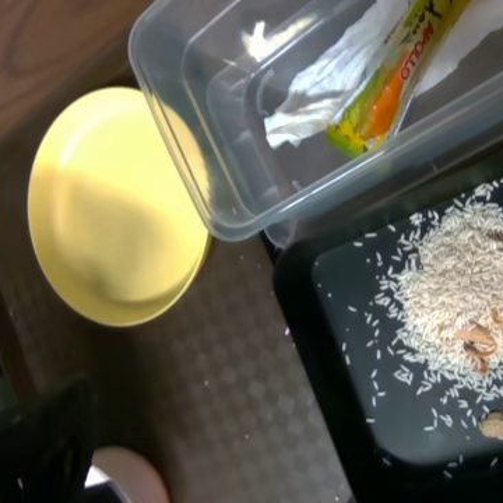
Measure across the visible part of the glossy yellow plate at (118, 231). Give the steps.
Physical size ≈ 18.2 cm
Opposite edges: (60, 115), (155, 316)
Size in pixels = sqrt((155 - 60)^2 + (316 - 115)^2) = 222 px
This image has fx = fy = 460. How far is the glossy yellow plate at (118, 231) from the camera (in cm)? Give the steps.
Distance = focal length * physical size / size in pixels = 460 * 18.2 / 222 = 37.7 cm
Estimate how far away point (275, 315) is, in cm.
32.6
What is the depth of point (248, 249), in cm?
33.1
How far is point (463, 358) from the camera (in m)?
0.28
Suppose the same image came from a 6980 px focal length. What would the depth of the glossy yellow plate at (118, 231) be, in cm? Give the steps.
Distance = focal length * physical size / size in pixels = 6980 * 18.2 / 222 = 572.2 cm
